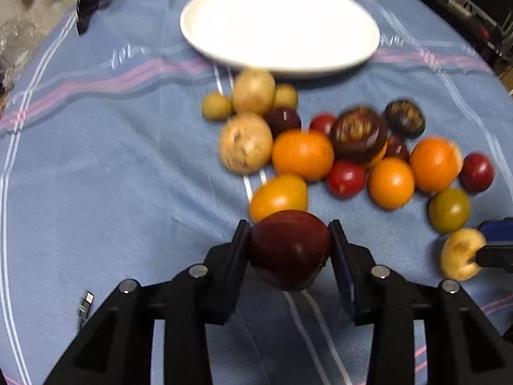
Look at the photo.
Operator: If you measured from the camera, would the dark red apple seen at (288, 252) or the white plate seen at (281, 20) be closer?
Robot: The dark red apple.
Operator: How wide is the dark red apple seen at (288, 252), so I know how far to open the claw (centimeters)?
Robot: Approx. 3.6 cm.
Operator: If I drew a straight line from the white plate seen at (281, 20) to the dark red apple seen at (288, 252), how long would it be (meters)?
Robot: Approx. 0.309 m.
